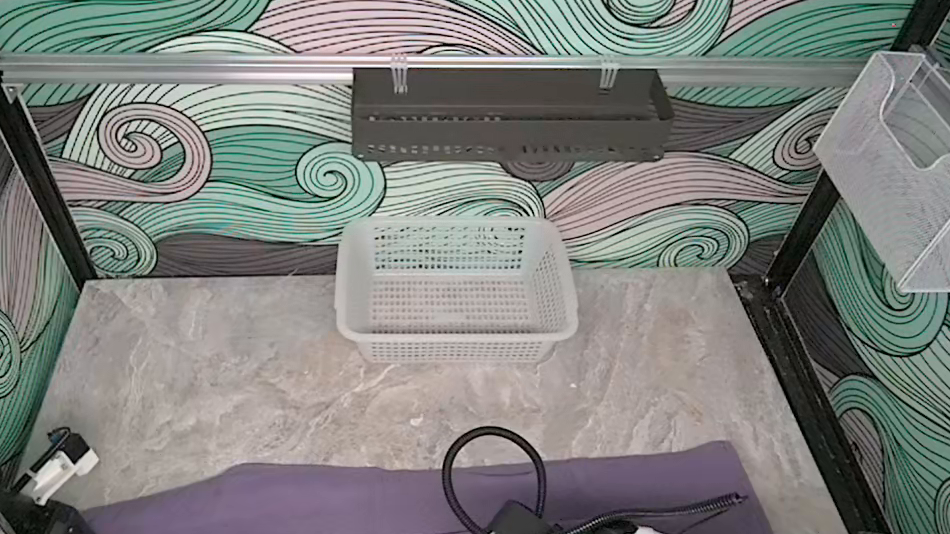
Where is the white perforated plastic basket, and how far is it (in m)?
(406, 289), 1.219 m
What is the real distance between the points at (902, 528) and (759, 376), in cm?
27.2
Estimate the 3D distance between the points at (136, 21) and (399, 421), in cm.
64.3
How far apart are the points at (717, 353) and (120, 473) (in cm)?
91.2
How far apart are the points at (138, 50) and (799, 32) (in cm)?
86.9
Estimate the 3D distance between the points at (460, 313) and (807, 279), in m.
0.58
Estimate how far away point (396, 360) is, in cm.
110.8
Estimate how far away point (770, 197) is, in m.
1.16
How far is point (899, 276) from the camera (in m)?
0.83
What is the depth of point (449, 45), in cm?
96.1
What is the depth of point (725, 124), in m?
1.06
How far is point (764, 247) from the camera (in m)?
1.23
